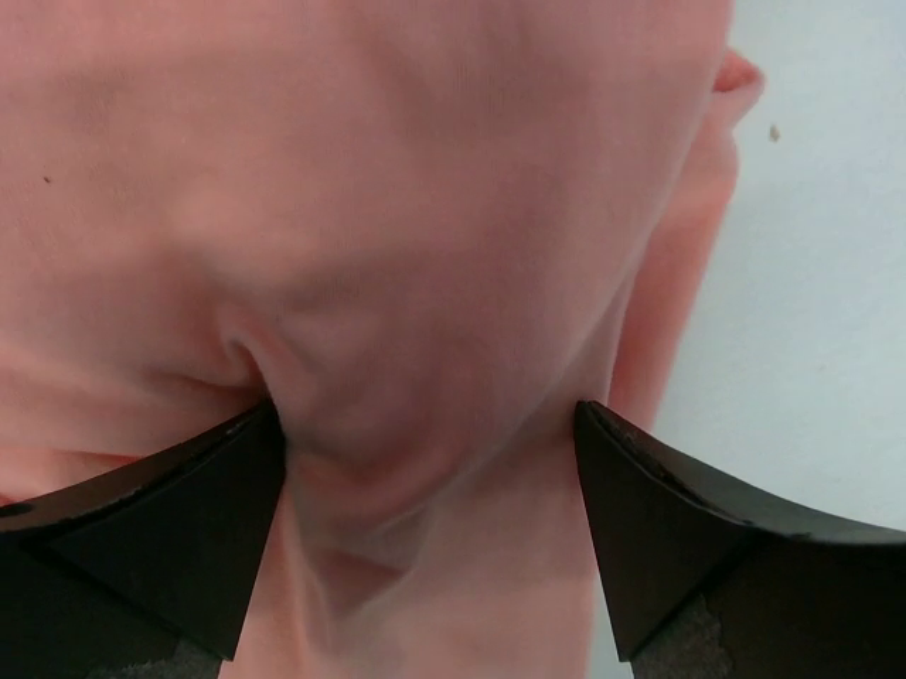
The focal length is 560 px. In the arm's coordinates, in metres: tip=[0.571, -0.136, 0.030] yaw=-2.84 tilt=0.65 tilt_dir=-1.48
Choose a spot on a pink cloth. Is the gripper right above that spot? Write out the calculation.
Pink cloth: at (375, 212)
Spot straight below the gripper: (428, 408)
Error right in the image ≈ -0.013 m
Error up in the image ≈ 0.051 m
Image right, in the arm's axes = (cos(yaw), sin(yaw)) = (cos(-2.84), sin(-2.84)) = (-0.955, -0.297)
Image up, in the arm's axes = (-sin(yaw), cos(yaw)) = (0.297, -0.955)
Move = error right * image right + error up * image up = -0.013 * (-0.955, -0.297) + 0.051 * (0.297, -0.955) = (0.028, -0.045) m
Goal = tip + move = (0.571, -0.136) + (0.028, -0.045) = (0.599, -0.181) m
Length of the move = sqrt(0.028^2 + (-0.045)^2) = 0.053 m
Lined up (within 0.02 m)? 0.053 >= 0.02, so no
